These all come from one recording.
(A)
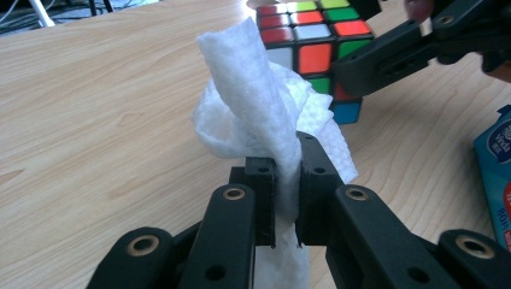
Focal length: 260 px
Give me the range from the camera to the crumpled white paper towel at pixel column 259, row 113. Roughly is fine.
It's about 75 mm away.

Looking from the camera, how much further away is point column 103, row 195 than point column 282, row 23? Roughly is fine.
Estimated 32 mm.

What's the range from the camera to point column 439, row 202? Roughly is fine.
174 mm, roughly.

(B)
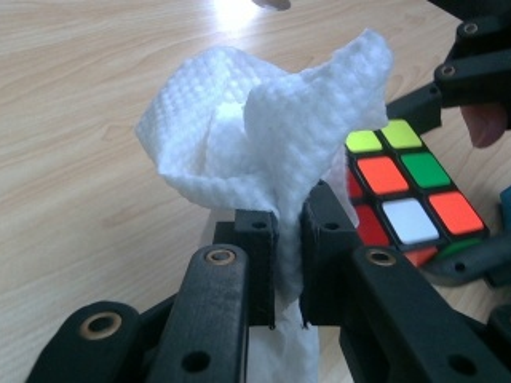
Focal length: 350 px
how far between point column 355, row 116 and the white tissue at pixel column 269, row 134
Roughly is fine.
It's about 21 mm.

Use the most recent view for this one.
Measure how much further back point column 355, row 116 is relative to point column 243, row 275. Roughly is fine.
20 mm farther.

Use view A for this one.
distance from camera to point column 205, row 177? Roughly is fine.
Point column 205, row 177 sits about 174 mm away.

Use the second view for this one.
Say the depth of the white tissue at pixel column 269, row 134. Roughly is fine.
It's 87 mm away.

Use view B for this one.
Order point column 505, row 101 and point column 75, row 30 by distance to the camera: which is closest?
Point column 505, row 101 is nearer the lens.

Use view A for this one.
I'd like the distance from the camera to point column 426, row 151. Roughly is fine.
Looks like 203 mm.

